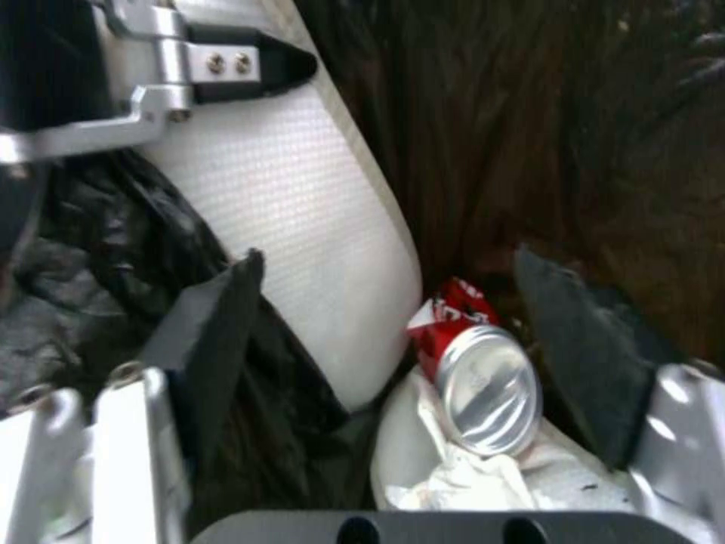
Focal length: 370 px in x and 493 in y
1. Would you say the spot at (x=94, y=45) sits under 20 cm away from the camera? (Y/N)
Y
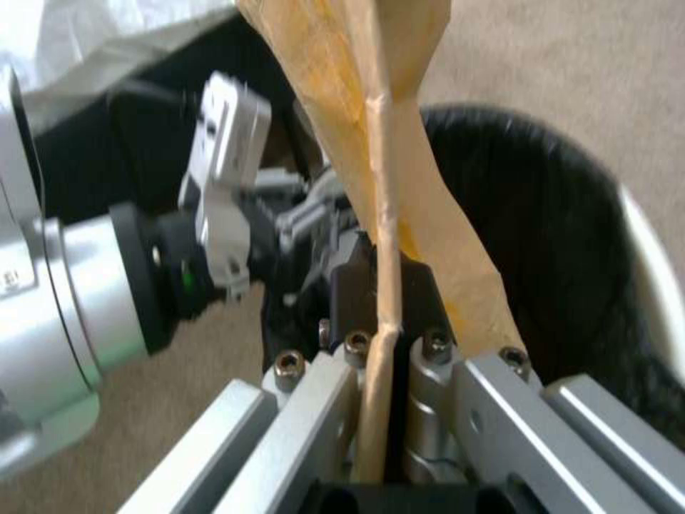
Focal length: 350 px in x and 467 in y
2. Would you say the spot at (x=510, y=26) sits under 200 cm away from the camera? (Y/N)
Y
